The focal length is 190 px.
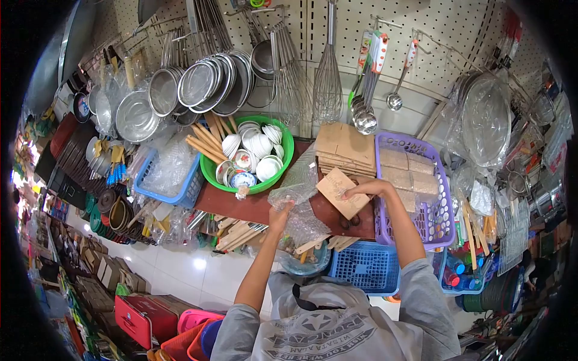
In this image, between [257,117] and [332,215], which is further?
[257,117]

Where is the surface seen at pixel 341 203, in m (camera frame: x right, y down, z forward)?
(0.119, 0.058, 0.481)

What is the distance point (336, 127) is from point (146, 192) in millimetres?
772

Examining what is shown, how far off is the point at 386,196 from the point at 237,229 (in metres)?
0.816

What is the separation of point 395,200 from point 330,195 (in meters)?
0.176

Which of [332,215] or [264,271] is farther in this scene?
[332,215]

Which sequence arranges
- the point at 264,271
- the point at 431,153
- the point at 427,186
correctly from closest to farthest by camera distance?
the point at 264,271, the point at 427,186, the point at 431,153

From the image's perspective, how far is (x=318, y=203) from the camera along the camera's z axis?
674mm

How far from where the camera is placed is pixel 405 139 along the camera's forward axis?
69.5 centimetres

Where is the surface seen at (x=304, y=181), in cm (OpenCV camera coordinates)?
(2.5, -0.2, 61.8)

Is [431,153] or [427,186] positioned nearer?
[427,186]

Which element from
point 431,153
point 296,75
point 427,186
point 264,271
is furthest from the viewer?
point 431,153

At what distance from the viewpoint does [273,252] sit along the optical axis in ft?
1.571

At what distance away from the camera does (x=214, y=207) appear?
688 mm

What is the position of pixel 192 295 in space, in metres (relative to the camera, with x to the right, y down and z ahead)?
(-0.876, 0.960, 1.169)

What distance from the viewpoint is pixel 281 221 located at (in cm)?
53.2

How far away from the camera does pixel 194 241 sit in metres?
0.991

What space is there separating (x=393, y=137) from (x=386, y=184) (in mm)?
388

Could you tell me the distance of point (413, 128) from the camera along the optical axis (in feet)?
2.143

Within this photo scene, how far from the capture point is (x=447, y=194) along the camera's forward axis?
0.532 m

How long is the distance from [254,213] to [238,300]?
0.353m

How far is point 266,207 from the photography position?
2.225 ft

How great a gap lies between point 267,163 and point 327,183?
227mm
